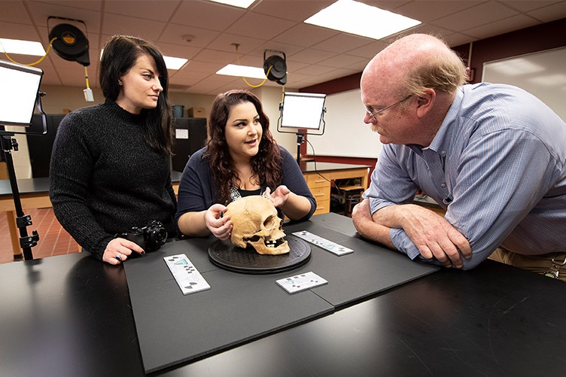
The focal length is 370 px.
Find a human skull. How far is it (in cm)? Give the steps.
Position in the image: (257, 225)
Endpoints: (234, 201), (283, 253)
Size in the image = sqrt((283 - 234)**2 + (253 - 201)**2) = 71 px
Physical size ~ 18.8 cm
Distance from the camera = focal length * physical size / size in the image = 370 * 18.8 / 71 = 98.0 cm
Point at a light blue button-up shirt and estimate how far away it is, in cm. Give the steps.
Position in the image: (485, 173)
Endpoints: (371, 179), (565, 168)
Size in the image = sqrt((565 - 371)**2 + (179 - 168)**2) = 194 px
Physical size ~ 46.4 cm
Distance from the camera = focal length * physical size / size in the image = 370 * 46.4 / 194 = 88.5 cm
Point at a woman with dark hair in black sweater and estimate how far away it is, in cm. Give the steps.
Position in the image: (117, 155)
Endpoints: (99, 259), (138, 40)
Size in the image = sqrt((138 - 99)**2 + (259 - 40)**2) = 222 px
Physical size ~ 67.4 cm
Distance from the camera = focal length * physical size / size in the image = 370 * 67.4 / 222 = 112.3 cm
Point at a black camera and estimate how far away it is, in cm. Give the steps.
Position in the image: (147, 235)
Endpoints: (119, 235), (166, 235)
Size in the image = 166 - 119 = 47 px
Physical size ~ 12.8 cm
Distance from the camera = focal length * physical size / size in the image = 370 * 12.8 / 47 = 100.8 cm
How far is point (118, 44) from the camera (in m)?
1.106
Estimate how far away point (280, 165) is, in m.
1.372
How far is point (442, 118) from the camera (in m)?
0.953
